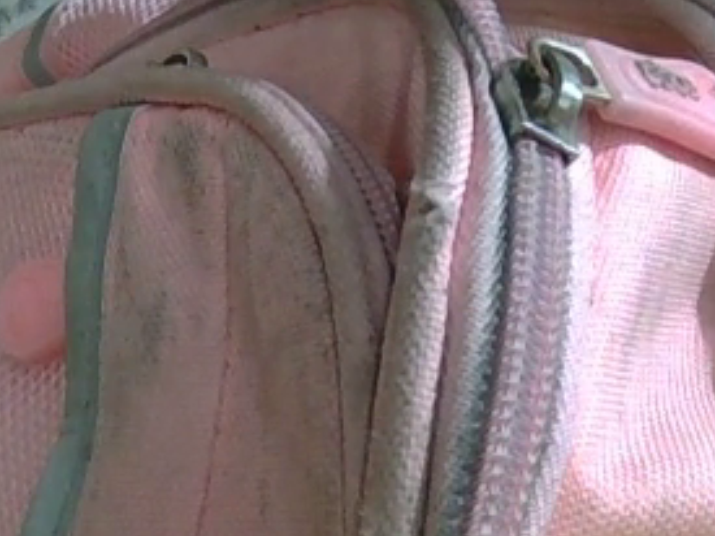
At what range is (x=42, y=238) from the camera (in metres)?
0.141

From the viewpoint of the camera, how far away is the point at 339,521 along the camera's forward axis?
93 millimetres

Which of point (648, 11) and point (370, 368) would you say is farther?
point (648, 11)

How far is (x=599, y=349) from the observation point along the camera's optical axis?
0.319 ft

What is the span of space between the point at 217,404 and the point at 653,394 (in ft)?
0.153

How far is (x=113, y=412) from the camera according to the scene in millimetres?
120

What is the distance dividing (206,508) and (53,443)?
3.1cm

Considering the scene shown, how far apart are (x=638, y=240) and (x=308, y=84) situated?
0.046 meters

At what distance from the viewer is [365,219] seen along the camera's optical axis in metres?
0.103

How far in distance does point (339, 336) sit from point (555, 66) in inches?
1.43

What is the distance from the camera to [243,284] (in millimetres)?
113

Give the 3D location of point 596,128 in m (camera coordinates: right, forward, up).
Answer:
(0.026, 0.111, 0.015)

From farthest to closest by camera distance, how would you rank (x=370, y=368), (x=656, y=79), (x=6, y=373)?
(x=6, y=373) → (x=656, y=79) → (x=370, y=368)

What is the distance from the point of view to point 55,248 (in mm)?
138

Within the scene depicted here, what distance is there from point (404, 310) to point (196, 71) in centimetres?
5.3

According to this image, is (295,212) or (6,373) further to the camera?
(6,373)

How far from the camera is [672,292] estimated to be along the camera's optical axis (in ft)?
0.353

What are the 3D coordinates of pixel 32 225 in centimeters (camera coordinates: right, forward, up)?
(-4.5, 14.4, 0.6)

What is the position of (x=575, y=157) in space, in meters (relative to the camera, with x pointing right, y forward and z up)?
(0.022, 0.102, 0.011)

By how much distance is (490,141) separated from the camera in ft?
0.322

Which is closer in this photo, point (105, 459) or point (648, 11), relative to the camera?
point (105, 459)

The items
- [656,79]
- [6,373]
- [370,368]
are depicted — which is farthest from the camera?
[6,373]

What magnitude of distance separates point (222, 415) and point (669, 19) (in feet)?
0.263
